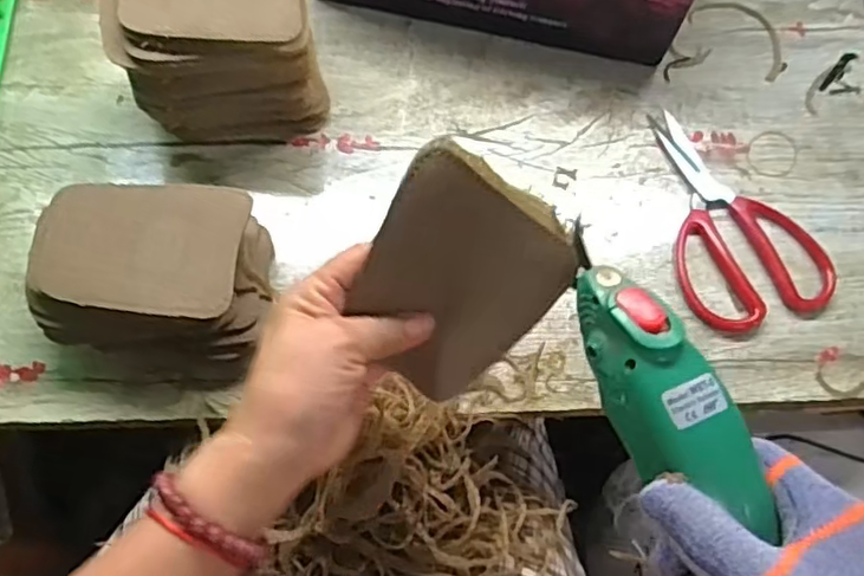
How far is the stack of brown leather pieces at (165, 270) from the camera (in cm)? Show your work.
Endpoints: (24, 281), (272, 281)
Physical span ~ 15.7 cm
Apparent span = 272 - 24 = 248 px
Focal length ~ 710 px
Distance = focal length * physical span / apparent span = 710 * 15.7 / 248 = 44.9 cm
